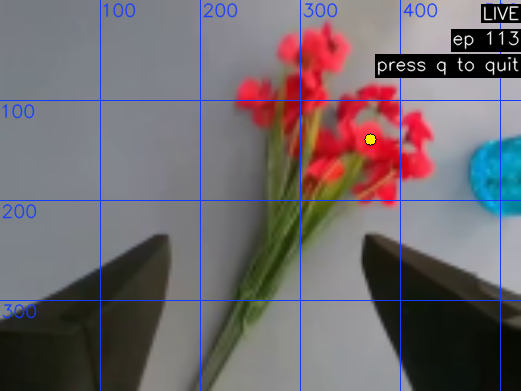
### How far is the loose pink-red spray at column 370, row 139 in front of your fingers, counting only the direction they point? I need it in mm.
120 millimeters.

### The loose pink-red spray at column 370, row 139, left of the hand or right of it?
Right.

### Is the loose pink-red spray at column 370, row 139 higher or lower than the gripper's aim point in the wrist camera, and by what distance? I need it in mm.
10 millimeters up.

